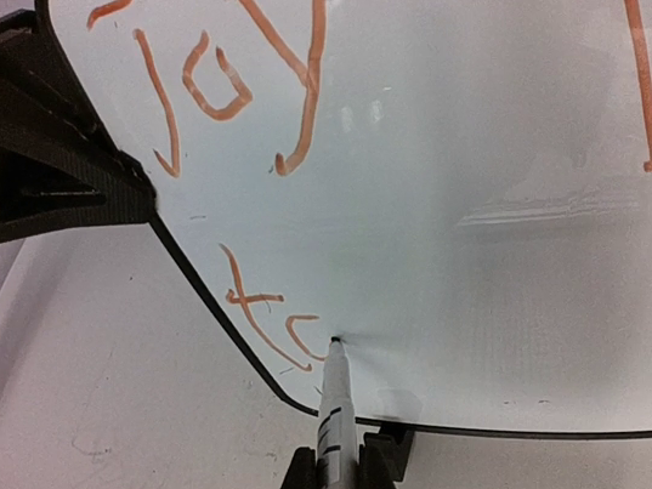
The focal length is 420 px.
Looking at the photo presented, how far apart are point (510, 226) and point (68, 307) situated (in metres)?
0.43

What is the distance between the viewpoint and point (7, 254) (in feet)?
1.71

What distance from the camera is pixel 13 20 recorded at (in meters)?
0.12

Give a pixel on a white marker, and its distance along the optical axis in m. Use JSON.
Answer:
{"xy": [334, 414], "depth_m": 0.103}

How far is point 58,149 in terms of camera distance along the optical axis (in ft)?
0.35

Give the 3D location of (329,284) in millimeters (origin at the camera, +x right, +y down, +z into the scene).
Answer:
(1, 12, 121)

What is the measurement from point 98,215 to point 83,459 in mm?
260

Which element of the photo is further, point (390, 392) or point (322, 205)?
point (390, 392)

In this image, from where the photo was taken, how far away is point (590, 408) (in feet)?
0.41

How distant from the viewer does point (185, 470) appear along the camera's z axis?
228 millimetres

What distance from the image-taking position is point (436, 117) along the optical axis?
77 millimetres

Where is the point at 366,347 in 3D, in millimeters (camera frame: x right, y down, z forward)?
(13, 35, 138)

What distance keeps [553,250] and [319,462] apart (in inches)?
2.86

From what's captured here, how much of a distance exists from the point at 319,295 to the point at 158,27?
0.283 ft

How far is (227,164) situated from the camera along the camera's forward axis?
0.10m

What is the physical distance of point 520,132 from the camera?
7.3cm

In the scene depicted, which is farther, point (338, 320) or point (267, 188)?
point (338, 320)

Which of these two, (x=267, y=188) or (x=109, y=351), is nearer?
(x=267, y=188)
